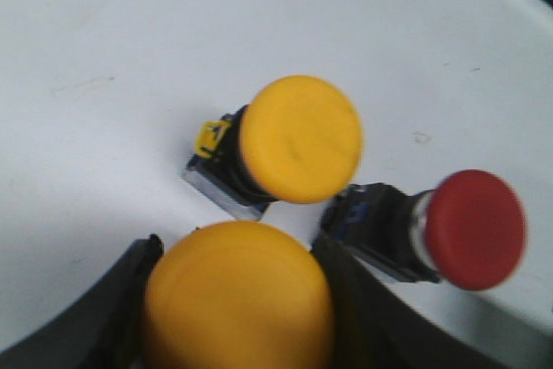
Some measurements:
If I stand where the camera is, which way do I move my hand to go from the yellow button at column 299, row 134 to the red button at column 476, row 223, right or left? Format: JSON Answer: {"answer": "right"}
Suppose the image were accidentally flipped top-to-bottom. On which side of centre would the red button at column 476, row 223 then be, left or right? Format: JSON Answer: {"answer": "right"}
